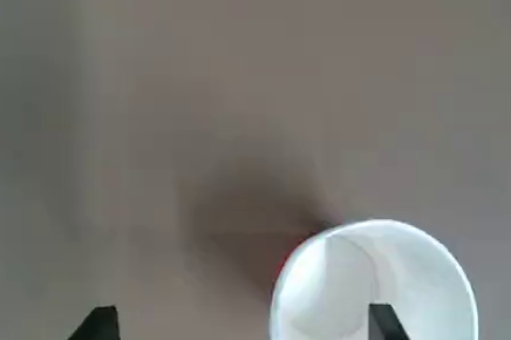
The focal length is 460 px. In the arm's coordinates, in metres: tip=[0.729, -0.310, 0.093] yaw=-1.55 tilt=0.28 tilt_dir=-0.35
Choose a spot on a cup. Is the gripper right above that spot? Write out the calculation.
Cup: pixel (353, 266)
Spot straight below the gripper: (241, 280)
Error right in the picture: about 0.057 m
Error up in the picture: about 0.006 m
Picture right, in the arm's axes = (cos(yaw), sin(yaw)) = (cos(-1.55), sin(-1.55)) = (0.021, -1.000)
Picture up, in the arm's axes = (-sin(yaw), cos(yaw)) = (1.000, 0.021)
Move = error right * picture right + error up * picture up = 0.057 * (0.021, -1.000) + 0.006 * (1.000, 0.021) = (0.007, -0.057) m
Goal = tip + move = (0.729, -0.310) + (0.007, -0.057) = (0.736, -0.367) m
Distance to move = sqrt(0.007^2 + (-0.057)^2) = 0.057 m
Lined up (within 0.02 m)? 0.057 >= 0.02, so no
